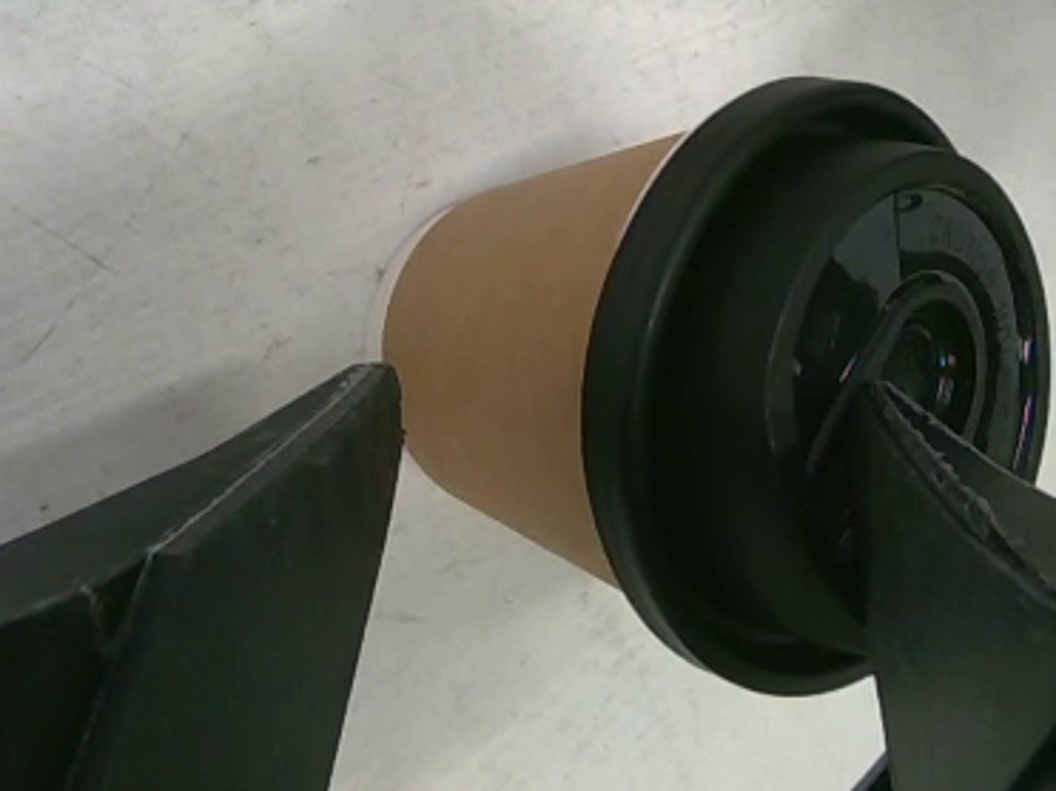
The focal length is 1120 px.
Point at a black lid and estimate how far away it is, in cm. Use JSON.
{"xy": [815, 251], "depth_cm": 13.5}
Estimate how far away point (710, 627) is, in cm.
14.3
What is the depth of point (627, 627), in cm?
26.0
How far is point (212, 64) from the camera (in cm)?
19.4
